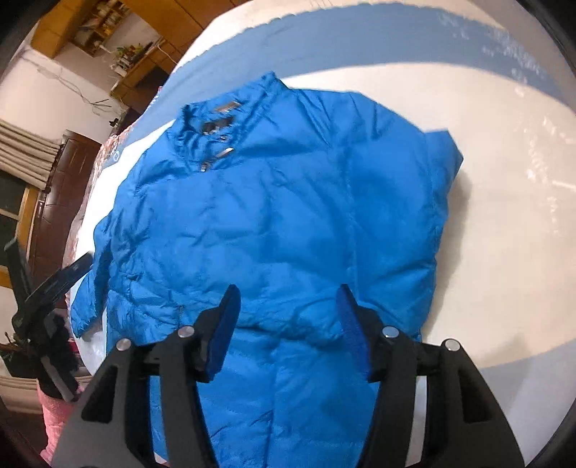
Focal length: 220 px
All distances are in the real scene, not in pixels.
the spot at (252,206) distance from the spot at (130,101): 303.8 centimetres
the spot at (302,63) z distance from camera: 25.4 centimetres
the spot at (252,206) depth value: 20.6 centimetres
